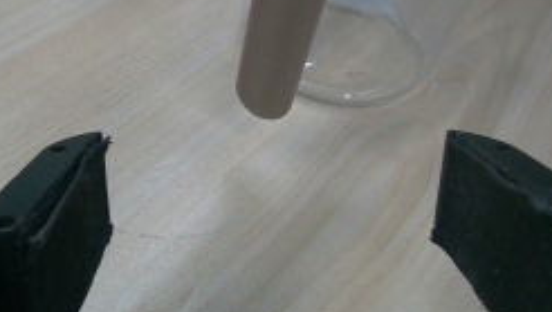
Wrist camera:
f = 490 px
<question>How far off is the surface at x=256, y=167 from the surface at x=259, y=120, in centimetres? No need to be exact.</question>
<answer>Roughly 2 cm.</answer>
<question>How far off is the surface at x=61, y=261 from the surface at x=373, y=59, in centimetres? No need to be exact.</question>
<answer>Roughly 12 cm.</answer>
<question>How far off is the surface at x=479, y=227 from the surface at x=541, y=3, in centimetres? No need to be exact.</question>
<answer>Roughly 20 cm.</answer>
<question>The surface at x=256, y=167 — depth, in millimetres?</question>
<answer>160 mm or so.</answer>
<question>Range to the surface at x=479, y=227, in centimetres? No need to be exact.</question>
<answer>9 cm, roughly.</answer>
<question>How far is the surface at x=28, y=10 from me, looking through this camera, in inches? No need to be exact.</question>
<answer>About 7 in.</answer>
